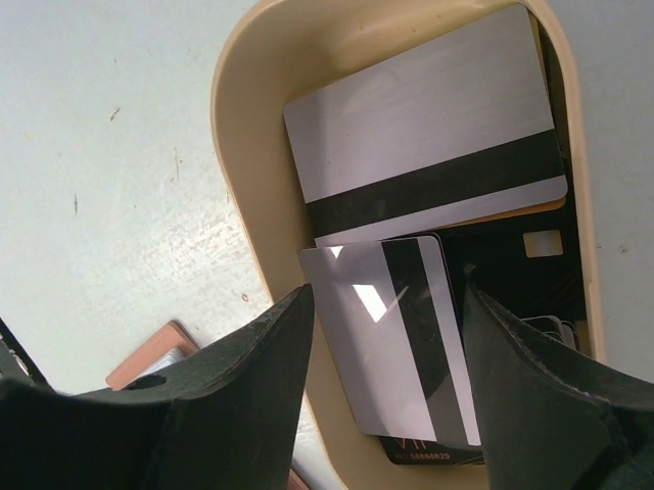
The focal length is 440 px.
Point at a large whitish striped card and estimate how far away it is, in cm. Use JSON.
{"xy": [422, 138], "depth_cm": 13.5}
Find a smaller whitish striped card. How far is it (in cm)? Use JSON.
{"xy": [377, 280], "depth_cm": 15.4}
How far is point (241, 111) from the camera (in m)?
0.137
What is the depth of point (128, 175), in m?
0.216
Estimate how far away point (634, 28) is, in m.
0.117
